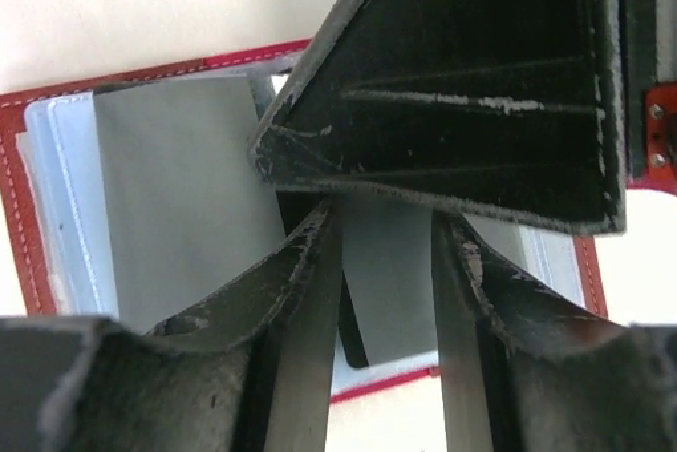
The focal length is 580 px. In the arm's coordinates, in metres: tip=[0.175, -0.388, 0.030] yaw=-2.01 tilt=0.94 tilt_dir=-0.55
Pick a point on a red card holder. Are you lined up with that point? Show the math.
Red card holder: at (7, 194)
Where the gripper would land if lowered straight down: (376, 209)
Gap right in the image ≈ -0.099 m
Gap up in the image ≈ 0.006 m
Image right, in the arm's axes = (cos(yaw), sin(yaw)) = (cos(-2.01), sin(-2.01)) = (-0.425, -0.905)
Image up, in the arm's axes = (-sin(yaw), cos(yaw)) = (0.905, -0.425)
Move = gap right × image right + gap up × image up = -0.099 × (-0.425, -0.905) + 0.006 × (0.905, -0.425) = (0.048, 0.087) m
Goal = tip + move = (0.175, -0.388) + (0.048, 0.087) = (0.223, -0.301) m
Distance to move = √(0.048² + 0.087²) = 0.099 m
Lined up (within 0.02 m)? 0.099 ≥ 0.02, so no
